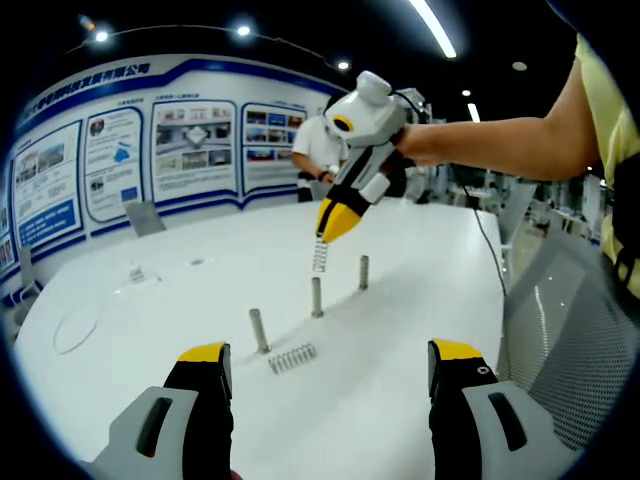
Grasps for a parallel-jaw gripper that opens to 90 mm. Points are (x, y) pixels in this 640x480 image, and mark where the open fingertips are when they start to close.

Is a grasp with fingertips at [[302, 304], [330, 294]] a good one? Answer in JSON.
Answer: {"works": true}

